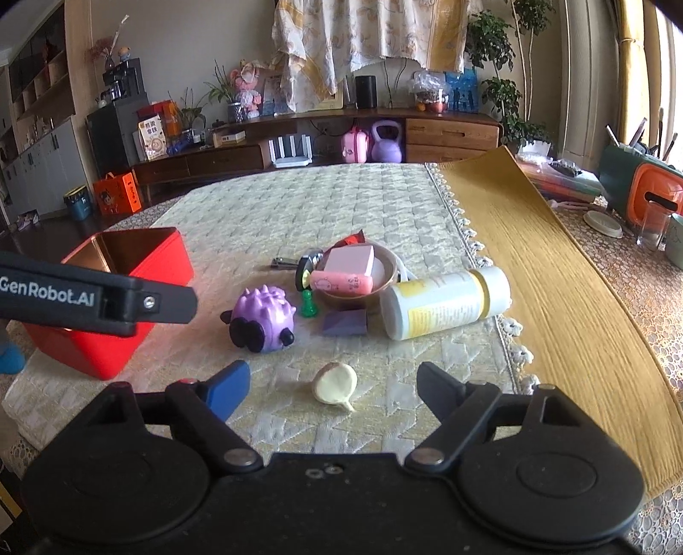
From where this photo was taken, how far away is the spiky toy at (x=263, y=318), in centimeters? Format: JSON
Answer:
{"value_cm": 23.1}
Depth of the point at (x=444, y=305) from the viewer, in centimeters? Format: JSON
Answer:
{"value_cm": 22.9}
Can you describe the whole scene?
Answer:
A black gripper is in front of a table covered with a pale patterned cloth, with toys, a bottle and a filled bowl on it. Behind it is a room with a long wooden desk, potted plants and a patterned curtain. Cabinets stand on the left, and more household items sit on the right.
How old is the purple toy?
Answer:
Can't tell from the photo.
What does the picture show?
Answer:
A gripper reaches over a cloth-covered table holding a purple spiky toy, a white bottle, a red container and other small items.
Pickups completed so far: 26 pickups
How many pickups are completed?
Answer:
26 pickups.
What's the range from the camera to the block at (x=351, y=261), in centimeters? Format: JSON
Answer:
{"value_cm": 28.6}
